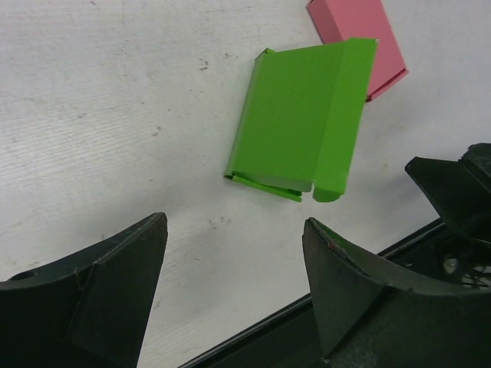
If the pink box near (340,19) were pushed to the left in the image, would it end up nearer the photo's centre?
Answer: yes
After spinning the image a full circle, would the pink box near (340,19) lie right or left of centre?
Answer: right
